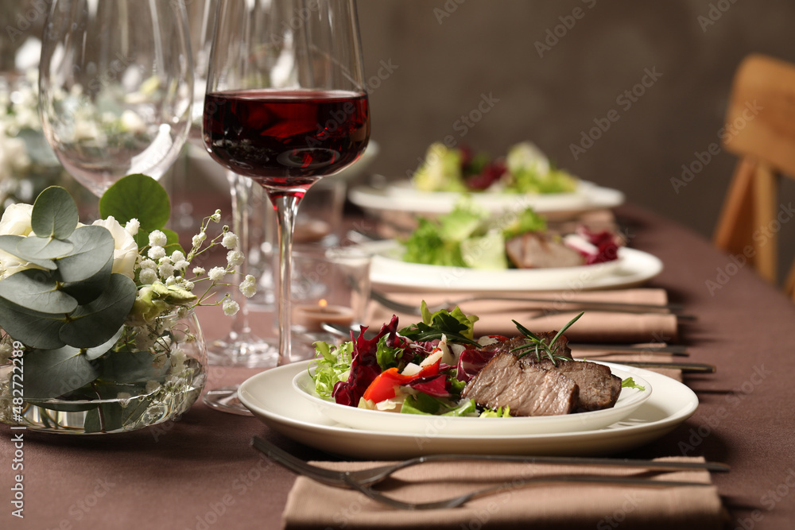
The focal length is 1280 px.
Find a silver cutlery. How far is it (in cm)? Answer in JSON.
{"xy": [382, 472], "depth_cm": 61.1}
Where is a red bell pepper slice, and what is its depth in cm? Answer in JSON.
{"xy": [394, 381], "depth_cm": 68.1}
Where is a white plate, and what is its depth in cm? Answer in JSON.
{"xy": [384, 446], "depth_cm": 63.7}
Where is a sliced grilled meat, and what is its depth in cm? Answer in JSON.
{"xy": [521, 388], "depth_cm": 67.0}
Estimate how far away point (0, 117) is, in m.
1.269
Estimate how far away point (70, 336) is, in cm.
66.1
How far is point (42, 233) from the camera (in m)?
0.677
